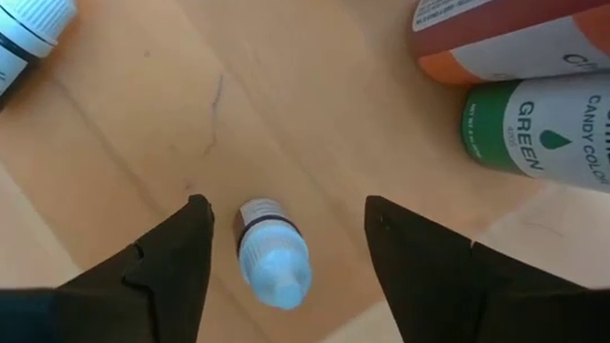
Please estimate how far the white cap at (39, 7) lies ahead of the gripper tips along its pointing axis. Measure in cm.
0.8 cm

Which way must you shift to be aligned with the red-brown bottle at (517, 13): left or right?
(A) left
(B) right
(B)

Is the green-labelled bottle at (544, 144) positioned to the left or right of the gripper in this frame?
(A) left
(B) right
(B)

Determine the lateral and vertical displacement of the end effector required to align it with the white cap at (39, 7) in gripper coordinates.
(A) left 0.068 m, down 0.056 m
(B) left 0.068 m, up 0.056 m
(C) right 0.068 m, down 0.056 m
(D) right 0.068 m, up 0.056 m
(B)

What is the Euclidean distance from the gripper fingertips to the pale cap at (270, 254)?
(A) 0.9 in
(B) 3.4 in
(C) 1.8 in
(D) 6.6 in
(A)

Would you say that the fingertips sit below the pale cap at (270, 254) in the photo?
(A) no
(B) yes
(A)

